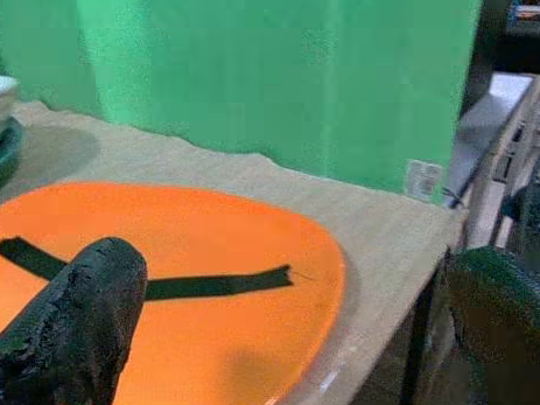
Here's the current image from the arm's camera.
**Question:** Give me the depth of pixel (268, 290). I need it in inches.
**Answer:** 9.0 inches

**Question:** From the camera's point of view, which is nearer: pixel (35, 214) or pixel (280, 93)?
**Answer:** pixel (35, 214)

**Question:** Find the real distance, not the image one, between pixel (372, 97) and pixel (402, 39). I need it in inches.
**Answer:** 1.5 inches

